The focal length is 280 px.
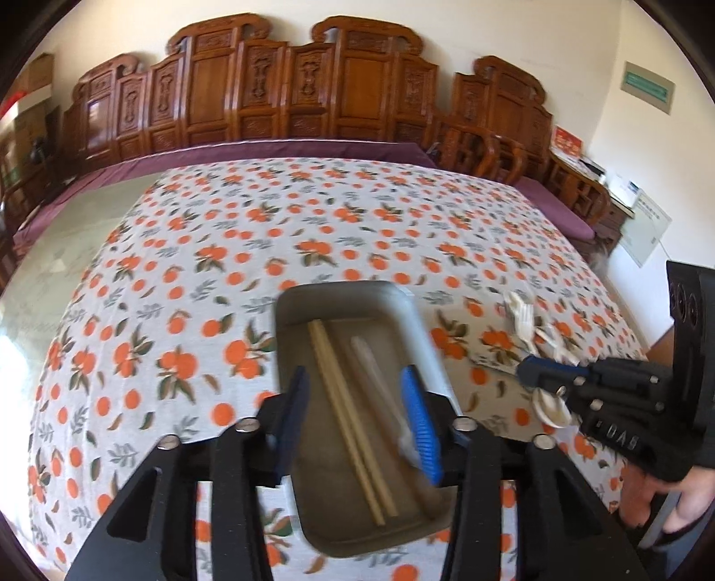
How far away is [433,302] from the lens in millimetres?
320

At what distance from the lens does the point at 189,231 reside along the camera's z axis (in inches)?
13.92

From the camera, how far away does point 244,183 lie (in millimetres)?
467

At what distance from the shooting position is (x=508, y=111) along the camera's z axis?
3.455ft

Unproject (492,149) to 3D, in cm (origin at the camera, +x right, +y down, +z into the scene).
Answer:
(42.3, -48.1, 68.3)

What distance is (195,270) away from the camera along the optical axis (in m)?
0.303

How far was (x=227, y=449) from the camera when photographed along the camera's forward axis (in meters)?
0.066

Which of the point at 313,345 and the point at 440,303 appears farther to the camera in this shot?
the point at 440,303

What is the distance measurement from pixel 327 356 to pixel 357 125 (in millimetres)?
1188

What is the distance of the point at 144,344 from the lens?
0.225m

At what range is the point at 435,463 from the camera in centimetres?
7.1

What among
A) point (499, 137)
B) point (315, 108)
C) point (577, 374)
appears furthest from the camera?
point (315, 108)

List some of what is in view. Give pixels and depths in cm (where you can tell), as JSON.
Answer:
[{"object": "smooth grey metal tray", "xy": [339, 296], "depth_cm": 25.2}, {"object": "green wall sign", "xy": [647, 87]}, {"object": "orange-print bench", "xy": [178, 277], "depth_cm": 29.0}, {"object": "pale plastic utensil", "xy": [373, 371], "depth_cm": 24.7}]

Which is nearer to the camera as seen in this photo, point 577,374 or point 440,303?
point 577,374

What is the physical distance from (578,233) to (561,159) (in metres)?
0.667

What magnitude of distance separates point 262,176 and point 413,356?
462 mm

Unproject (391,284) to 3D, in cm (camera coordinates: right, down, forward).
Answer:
(3.2, -1.8, 25.0)

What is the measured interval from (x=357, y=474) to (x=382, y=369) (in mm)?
100
